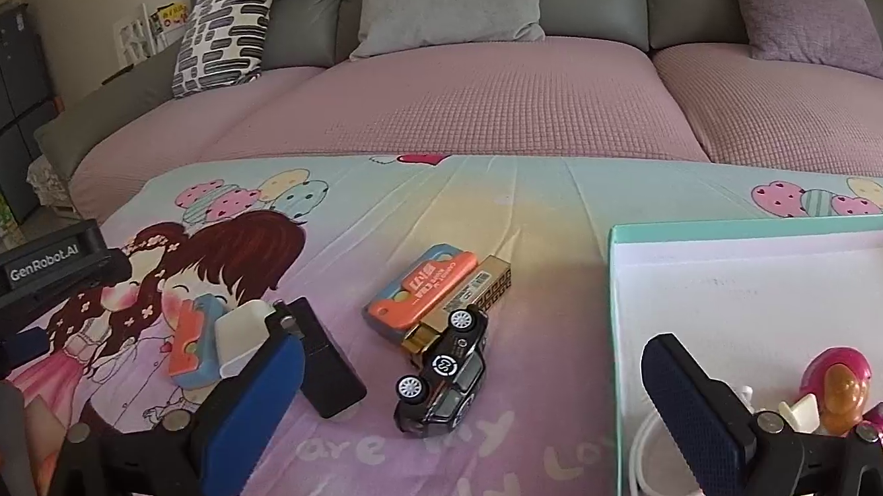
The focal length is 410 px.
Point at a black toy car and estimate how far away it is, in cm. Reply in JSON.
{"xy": [434, 397], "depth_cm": 16.6}
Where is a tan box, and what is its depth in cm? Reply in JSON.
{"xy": [493, 275], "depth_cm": 23.3}
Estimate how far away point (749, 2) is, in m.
0.577
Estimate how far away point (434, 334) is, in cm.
20.2
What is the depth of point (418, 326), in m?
0.205
